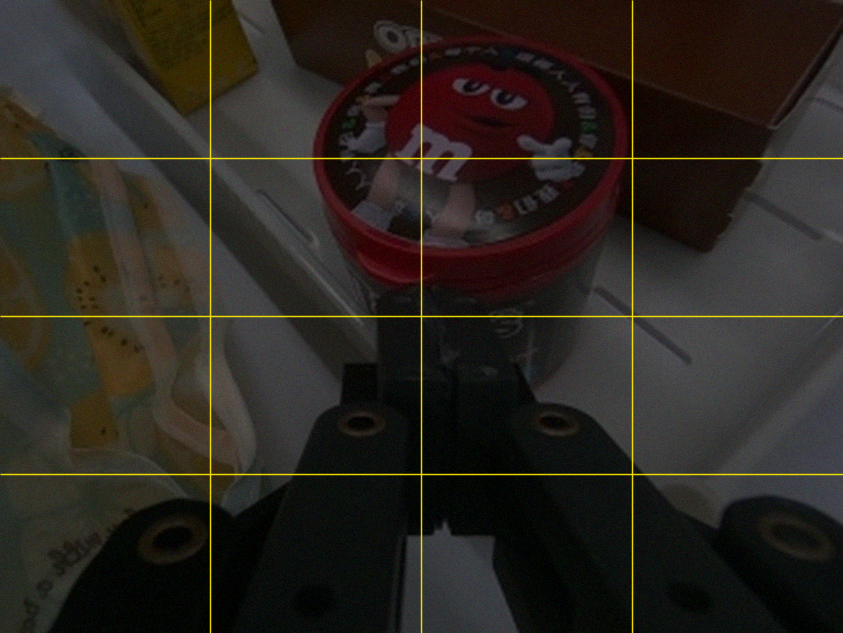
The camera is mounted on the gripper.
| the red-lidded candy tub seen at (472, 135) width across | 61 millimetres. |
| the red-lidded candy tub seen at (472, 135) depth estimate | 114 millimetres. |
